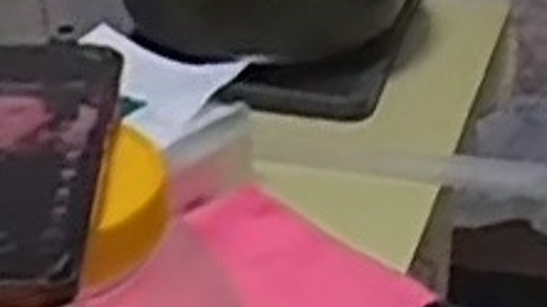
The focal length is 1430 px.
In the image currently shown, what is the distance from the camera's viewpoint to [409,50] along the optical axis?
1.107 metres

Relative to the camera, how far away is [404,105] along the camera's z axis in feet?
3.761

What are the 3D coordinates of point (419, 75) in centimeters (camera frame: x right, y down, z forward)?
(11.4, -6.1, 112.1)

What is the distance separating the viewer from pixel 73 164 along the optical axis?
471 mm

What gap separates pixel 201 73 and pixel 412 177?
5.90 inches

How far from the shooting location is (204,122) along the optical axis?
30.99 inches

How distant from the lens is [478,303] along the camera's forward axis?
154.6 cm

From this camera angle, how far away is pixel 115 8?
1.029m

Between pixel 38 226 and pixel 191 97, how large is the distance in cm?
34.9

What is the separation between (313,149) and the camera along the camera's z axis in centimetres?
91.1

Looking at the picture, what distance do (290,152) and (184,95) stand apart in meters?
0.141

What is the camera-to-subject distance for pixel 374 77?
0.936 meters

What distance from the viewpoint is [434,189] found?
857 mm

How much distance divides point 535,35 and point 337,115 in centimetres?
48.4

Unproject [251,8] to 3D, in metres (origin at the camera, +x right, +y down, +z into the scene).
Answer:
(-0.014, -0.094, 0.935)

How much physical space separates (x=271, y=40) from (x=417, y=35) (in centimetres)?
17.5

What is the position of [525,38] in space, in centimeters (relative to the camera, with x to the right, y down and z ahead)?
(24.2, -11.0, 137.7)

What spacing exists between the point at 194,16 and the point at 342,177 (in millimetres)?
162
